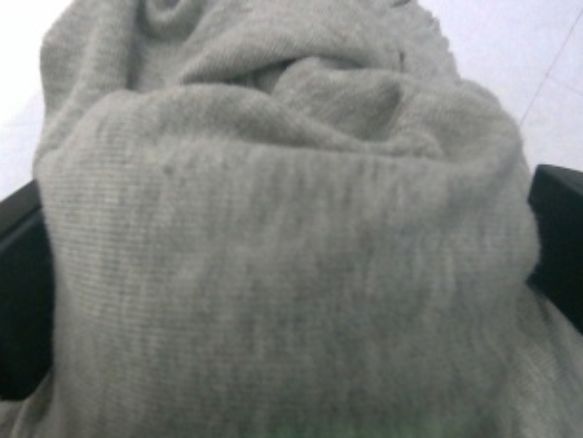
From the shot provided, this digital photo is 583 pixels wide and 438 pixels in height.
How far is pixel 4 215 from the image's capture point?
0.221ft

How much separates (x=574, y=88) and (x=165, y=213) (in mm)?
194

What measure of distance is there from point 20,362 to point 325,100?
6.6 centimetres

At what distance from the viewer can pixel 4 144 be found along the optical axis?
15.9cm

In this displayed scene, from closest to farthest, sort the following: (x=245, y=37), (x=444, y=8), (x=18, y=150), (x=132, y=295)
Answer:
(x=132, y=295) → (x=245, y=37) → (x=18, y=150) → (x=444, y=8)

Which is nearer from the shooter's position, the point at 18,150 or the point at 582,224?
the point at 582,224

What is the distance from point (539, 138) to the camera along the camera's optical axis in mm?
172

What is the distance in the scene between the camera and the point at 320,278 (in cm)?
5.6

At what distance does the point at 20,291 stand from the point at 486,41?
196 mm

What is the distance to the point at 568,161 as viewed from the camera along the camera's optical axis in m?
0.170

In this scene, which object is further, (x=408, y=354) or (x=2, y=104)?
(x=2, y=104)

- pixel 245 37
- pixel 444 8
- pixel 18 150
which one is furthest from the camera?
pixel 444 8

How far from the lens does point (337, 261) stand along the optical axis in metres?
0.056

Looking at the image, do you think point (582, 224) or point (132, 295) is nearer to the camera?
point (132, 295)

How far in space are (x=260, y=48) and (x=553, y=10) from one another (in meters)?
0.181

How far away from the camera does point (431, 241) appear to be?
0.059m

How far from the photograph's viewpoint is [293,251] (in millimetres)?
56

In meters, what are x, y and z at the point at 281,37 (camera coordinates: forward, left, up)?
(0.074, 0.002, 0.033)

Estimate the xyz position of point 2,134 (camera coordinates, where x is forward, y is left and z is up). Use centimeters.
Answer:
(15.9, 11.2, 3.3)

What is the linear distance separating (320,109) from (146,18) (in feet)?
0.157

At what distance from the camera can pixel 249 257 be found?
0.055 m

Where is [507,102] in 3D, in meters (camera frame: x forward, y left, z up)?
(0.175, -0.091, 0.049)

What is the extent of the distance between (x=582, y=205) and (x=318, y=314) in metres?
0.059
